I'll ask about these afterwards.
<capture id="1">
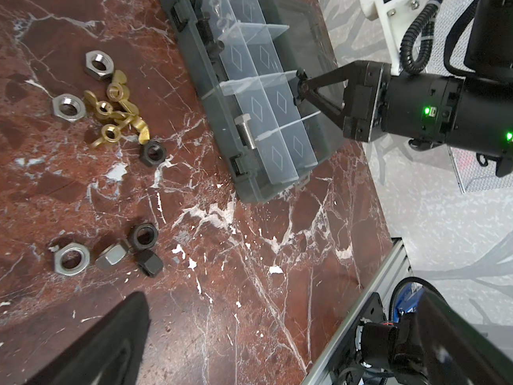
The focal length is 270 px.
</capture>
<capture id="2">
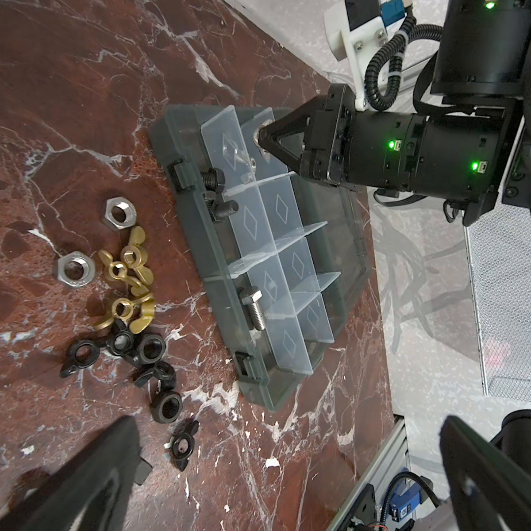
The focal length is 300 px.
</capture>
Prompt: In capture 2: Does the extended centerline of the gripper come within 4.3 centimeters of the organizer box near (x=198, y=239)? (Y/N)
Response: N

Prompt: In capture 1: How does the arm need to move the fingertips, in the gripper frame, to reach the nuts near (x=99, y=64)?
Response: left 19.2 centimeters / up 4.3 centimeters / forward 23.1 centimeters

